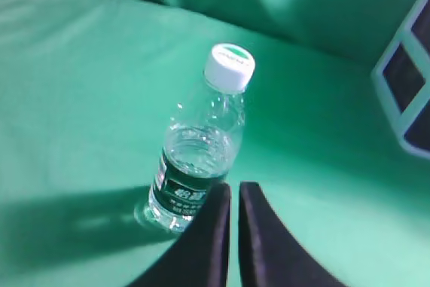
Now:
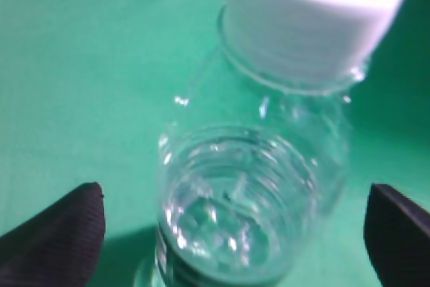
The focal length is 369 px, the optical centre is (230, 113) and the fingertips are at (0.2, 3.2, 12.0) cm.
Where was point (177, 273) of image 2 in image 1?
[168, 182]
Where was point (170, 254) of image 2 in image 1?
[168, 169]
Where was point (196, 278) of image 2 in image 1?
[179, 180]
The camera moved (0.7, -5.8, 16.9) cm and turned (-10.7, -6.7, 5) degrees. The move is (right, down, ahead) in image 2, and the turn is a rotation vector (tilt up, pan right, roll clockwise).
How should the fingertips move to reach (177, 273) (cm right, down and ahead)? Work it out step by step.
In image 1: (168, 182)
Lens distortion: small
Corrected for the turn = (168, 182) rotated by (10.7, 6.7, -5) degrees = (216, 115)
Shift in y = 115 - 273 = -158 px
Pixels from centre = 115 - 113 = 2 px
Depth = (focal length * move down - pixels from centre * move ahead) / shift = (369 * (-5.8) - 2 * 16.9) / (-158) = (-2140.2 - 33.8) / (-158) = -2174 / (-158) = 13.8 cm
Right of the camera = (x - centre x) * depth / focal length = (177 - 230) * 13.8 / 369 = -2.0 cm
Down from the camera = (y - centre y) * depth / focal length = (273 - 113) * 13.8 / 369 = 6.0 cm
Offset = (right, down, depth) - fingertips = (-2.0, 6.0, 13.8) - (0.2, 3.2, 12.0) = (-2.2, 2.8, 1.8) cm
Would closing now pinch that exact spot? no
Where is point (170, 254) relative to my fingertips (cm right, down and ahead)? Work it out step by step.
In image 1: (168, 169)
Lens distortion: small
Corrected for the turn = (168, 169) rotated by (10.7, 6.7, -5) degrees = (214, 103)
Shift in y = 103 - 254 = -151 px
Pixels from centre = 103 - 113 = -10 px
Depth = (focal length * move down - pixels from centre * move ahead) / shift = (369 * (-5.8) - (-10) * 16.9) / (-151) = (-2140.2 - (-169)) / (-151) = -1971.2 / (-151) = 13.1 cm
Right of the camera = (x - centre x) * depth / focal length = (170 - 230) * 13.1 / 369 = -2.1 cm
Down from the camera = (y - centre y) * depth / focal length = (254 - 113) * 13.1 / 369 = 5.0 cm
Offset = (right, down, depth) - fingertips = (-2.1, 5.0, 13.1) - (0.2, 3.2, 12.0) = (-2.3, 1.8, 1.1) cm
Would closing now pinch that exact spot? no
